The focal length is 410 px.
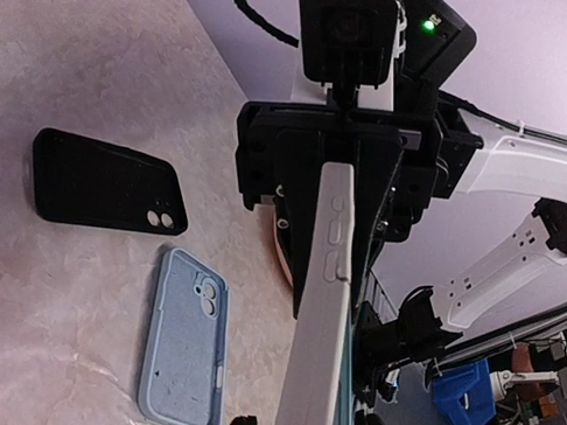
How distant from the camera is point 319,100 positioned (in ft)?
0.650

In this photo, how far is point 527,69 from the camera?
575 millimetres

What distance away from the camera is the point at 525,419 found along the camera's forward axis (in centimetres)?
309.3

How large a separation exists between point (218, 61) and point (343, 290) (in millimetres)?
593

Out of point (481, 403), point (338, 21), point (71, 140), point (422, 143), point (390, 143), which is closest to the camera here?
point (338, 21)

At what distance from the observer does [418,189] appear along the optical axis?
0.203 meters

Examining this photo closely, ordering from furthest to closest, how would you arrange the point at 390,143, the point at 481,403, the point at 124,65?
the point at 481,403
the point at 124,65
the point at 390,143

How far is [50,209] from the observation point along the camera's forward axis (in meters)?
0.260

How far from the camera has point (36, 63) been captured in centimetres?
29.8

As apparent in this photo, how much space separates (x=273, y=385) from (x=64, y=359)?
8.92 inches

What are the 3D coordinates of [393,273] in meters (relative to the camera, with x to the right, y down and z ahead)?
(0.221, 0.122, 0.802)

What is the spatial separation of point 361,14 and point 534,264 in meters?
0.429

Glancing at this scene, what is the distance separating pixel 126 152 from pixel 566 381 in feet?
3.197

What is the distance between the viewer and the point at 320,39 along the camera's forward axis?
0.144m

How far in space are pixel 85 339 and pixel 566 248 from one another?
0.482 metres

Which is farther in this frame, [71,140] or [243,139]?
[71,140]

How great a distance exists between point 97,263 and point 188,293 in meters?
0.092

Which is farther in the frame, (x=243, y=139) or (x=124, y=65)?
(x=124, y=65)

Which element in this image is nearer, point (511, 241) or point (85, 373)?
point (85, 373)

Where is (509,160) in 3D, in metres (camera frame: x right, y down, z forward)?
(0.185, -0.044, 0.302)

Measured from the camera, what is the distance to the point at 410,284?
31.52 inches

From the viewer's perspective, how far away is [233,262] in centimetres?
43.3

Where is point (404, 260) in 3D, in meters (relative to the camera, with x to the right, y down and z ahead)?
(0.237, 0.095, 0.784)
